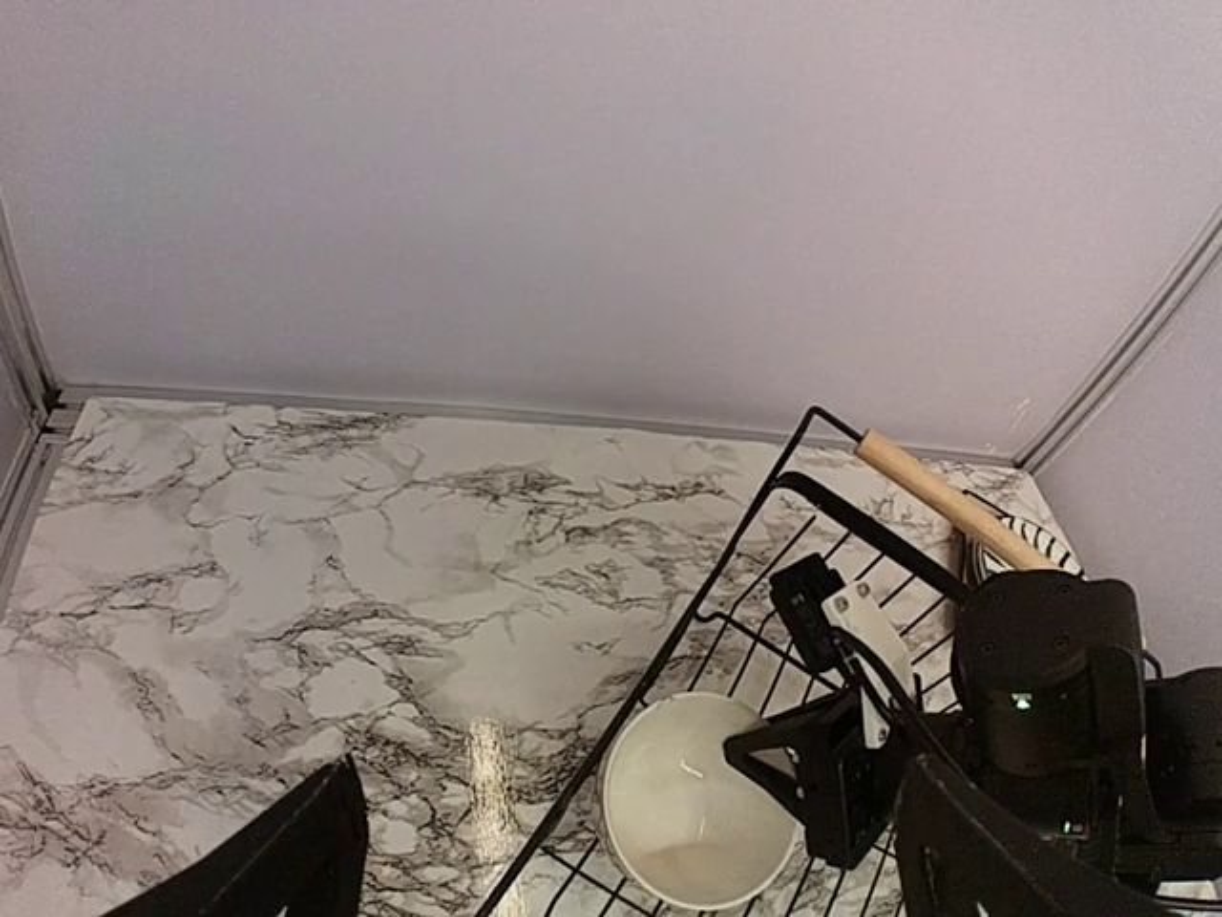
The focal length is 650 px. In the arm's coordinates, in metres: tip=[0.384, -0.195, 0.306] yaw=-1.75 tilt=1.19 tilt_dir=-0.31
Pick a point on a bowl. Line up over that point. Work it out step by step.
Bowl: pixel (697, 822)
Going straight down, the gripper lands at: (465, 904)
Offset right in the picture ≈ 0.115 m
Offset up in the picture ≈ 0.047 m
Picture right, in the arm's axes = (cos(yaw), sin(yaw)) = (cos(-1.75), sin(-1.75)) = (-0.178, -0.984)
Picture up, in the arm's axes = (-sin(yaw), cos(yaw)) = (0.984, -0.178)
Move = offset right × picture right + offset up × picture up = 0.115 × (-0.178, -0.984) + 0.047 × (0.984, -0.178) = (0.026, -0.122) m
Goal = tip + move = (0.384, -0.195) + (0.026, -0.122) = (0.410, -0.317) m
Distance to move = √(0.026² + (-0.122)²) = 0.125 m
Lined up before moving (within 0.02 m)? 0.125 ≥ 0.02, so no
